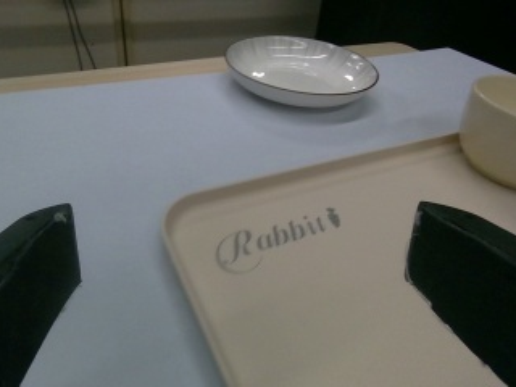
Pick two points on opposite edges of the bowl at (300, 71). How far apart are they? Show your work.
Physical span ~ 17.3 cm
Edges: (228, 63), (377, 81)
Span in the image = sqrt((377 - 228)**2 + (81 - 63)**2) = 150 px
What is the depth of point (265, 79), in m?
0.440
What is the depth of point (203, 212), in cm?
25.3
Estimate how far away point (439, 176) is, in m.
0.308
